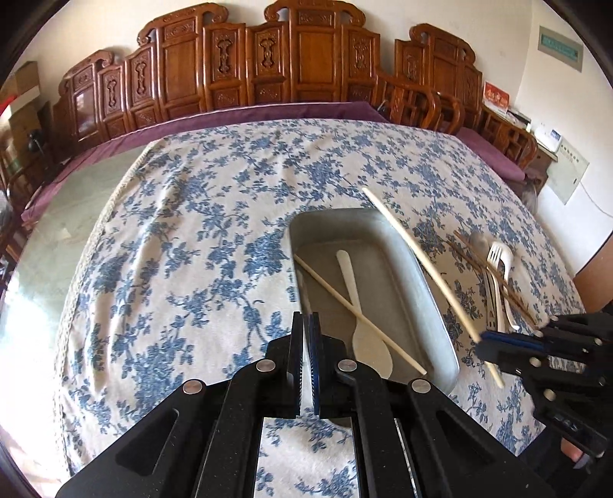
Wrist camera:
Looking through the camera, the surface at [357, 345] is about 0.21m away.
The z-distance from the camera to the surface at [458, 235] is 0.32m.
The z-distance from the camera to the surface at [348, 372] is 0.08m.
